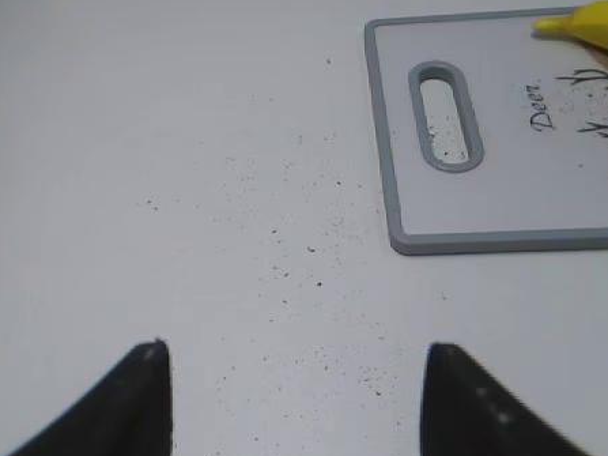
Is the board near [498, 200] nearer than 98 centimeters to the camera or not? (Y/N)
Y.
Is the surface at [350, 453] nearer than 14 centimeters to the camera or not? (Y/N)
N.
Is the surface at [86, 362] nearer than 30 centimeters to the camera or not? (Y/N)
N.
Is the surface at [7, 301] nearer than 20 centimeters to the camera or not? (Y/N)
N.
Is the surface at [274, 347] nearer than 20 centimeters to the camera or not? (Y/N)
N.
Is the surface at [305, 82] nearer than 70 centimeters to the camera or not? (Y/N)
Y.
